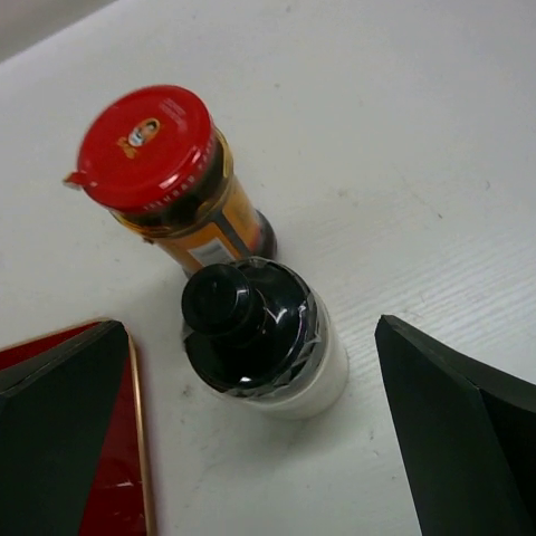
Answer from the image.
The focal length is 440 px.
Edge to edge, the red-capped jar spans 6.1 centimetres.
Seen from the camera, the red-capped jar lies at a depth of 18.5 centimetres.
